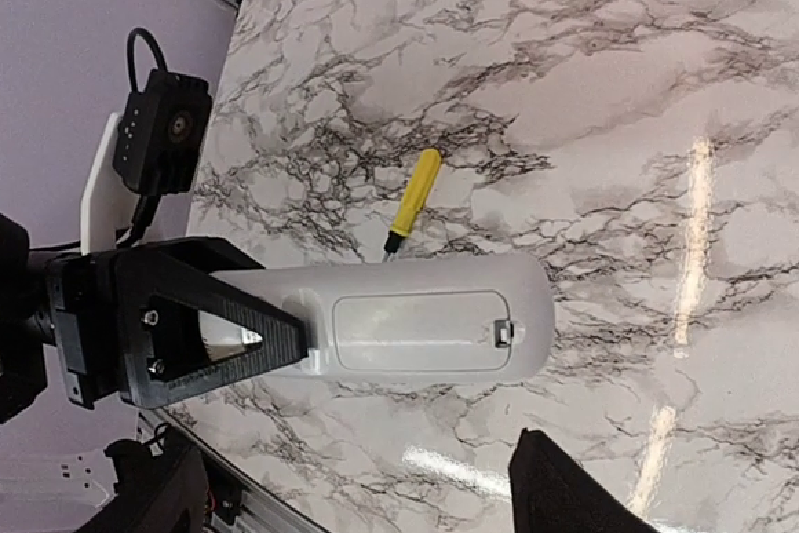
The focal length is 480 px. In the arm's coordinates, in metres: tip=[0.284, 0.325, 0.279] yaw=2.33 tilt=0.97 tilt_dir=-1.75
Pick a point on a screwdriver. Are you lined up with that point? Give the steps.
Screwdriver: pixel (422, 179)
Going straight down, the gripper lands at: (606, 371)
Offset right in the image ~ -0.142 m
Offset up in the image ~ 0.172 m
Image right, in the arm's axes = (cos(yaw), sin(yaw)) = (cos(2.33), sin(2.33)) = (-0.688, 0.725)
Image up, in the arm's axes = (-sin(yaw), cos(yaw)) = (-0.725, -0.688)
Move = offset right * image right + offset up * image up = -0.142 * (-0.688, 0.725) + 0.172 * (-0.725, -0.688) = (-0.027, -0.221) m
Target = tip + move = (0.284, 0.325) + (-0.027, -0.221) = (0.257, 0.104) m
Distance to move = sqrt((-0.027)**2 + (-0.221)**2) = 0.223 m
Lined up (within 0.02 m)? 0.223 >= 0.02, so no
